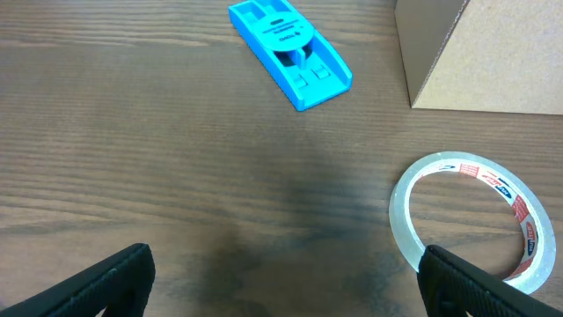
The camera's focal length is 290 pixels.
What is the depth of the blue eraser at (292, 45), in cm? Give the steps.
Real span ≈ 5.3 cm
Opposite edges: (265, 66), (314, 29)
Span in the image = √((314 - 265)² + (66 - 29)²) = 61 px
Distance from the camera = focal length · real span / span in the image = 290 · 5.3 / 61 = 25.2 cm
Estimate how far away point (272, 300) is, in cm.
16.4
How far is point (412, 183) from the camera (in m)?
0.186
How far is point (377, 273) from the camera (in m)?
0.170
